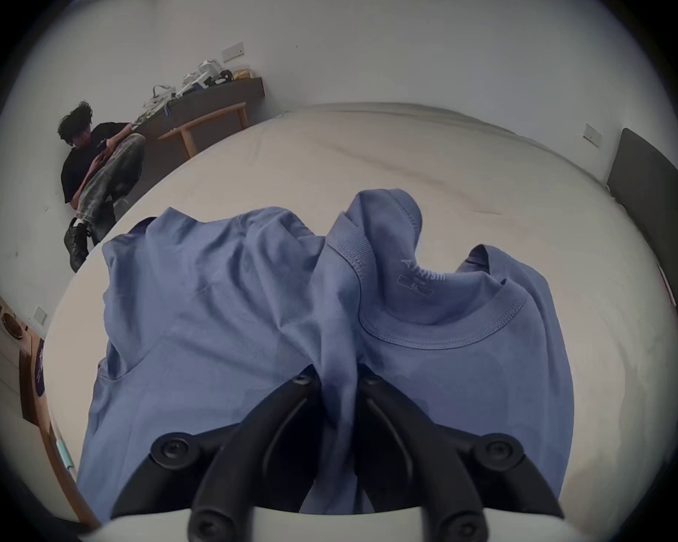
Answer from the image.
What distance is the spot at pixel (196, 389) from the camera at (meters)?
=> around 0.101 m
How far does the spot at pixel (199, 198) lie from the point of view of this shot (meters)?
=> around 0.273 m
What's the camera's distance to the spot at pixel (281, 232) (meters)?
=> around 0.161 m
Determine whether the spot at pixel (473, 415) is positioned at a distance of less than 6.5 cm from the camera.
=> no
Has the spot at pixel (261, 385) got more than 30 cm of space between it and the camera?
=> no
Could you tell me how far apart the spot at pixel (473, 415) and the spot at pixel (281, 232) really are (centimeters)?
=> around 18.2 cm
